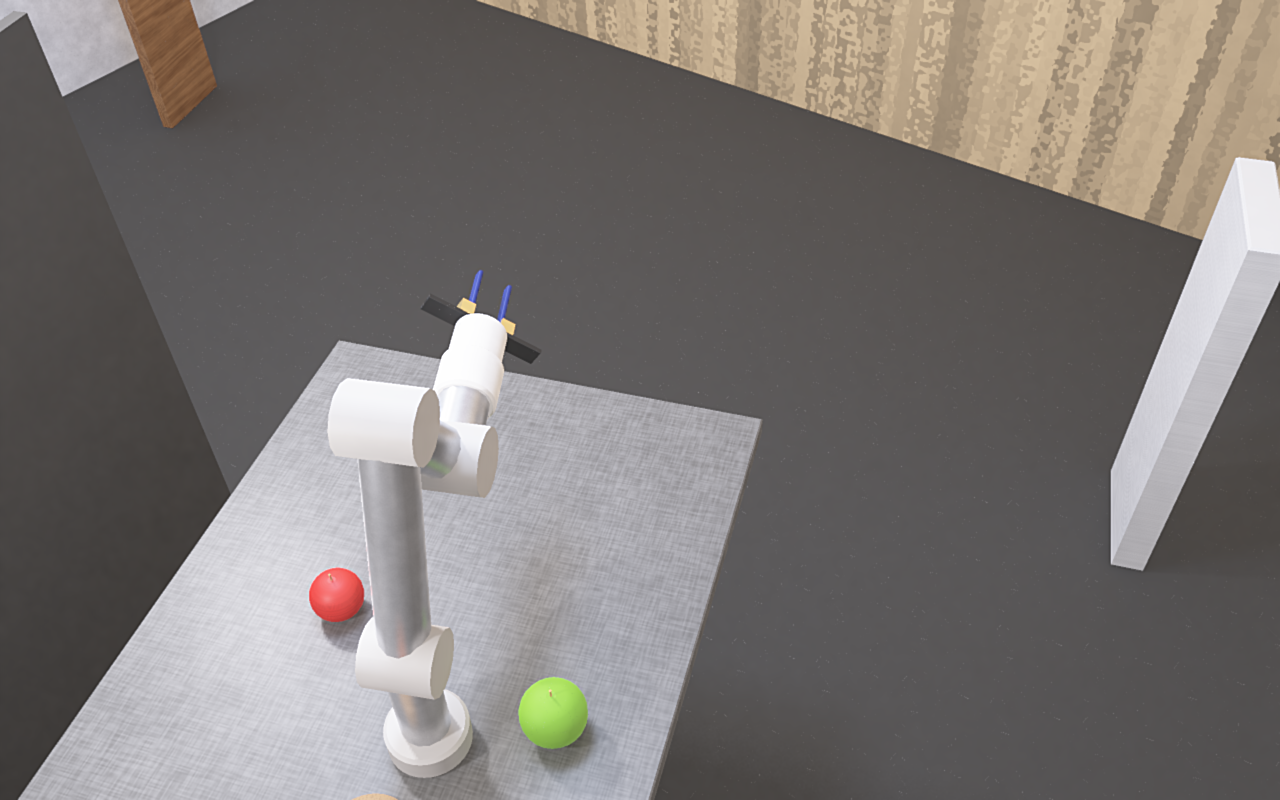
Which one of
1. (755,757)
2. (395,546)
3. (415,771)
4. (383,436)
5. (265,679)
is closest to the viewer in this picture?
(383,436)

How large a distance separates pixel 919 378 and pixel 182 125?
2410mm

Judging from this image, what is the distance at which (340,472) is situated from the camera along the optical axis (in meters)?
1.526

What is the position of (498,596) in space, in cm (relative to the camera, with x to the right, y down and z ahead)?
(-16.9, 23.5, 137.9)

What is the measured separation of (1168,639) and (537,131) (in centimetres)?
227.1

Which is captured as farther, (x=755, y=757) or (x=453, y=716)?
(x=755, y=757)

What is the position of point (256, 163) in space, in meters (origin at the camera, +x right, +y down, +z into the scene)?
(-1.146, -0.707, 3.441)

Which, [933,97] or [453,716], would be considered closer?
[453,716]

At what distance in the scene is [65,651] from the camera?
1.752 metres

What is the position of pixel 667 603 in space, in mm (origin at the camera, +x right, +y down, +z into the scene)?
(33, 241, 1366)

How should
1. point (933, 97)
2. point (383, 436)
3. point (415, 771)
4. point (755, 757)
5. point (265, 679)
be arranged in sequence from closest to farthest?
point (383, 436), point (415, 771), point (265, 679), point (755, 757), point (933, 97)

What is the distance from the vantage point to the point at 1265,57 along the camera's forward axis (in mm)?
2709

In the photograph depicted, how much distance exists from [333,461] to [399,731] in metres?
0.448

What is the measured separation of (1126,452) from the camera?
237.6 cm

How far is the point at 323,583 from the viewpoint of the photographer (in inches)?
52.27

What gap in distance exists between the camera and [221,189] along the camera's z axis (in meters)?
3.348

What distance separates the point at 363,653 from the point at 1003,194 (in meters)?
2.625

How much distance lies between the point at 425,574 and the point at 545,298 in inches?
76.11

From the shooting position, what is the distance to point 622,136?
3.498 metres

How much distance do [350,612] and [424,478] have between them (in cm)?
33.1

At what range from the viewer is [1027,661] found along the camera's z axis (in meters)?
2.174

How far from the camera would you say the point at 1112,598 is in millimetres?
2270
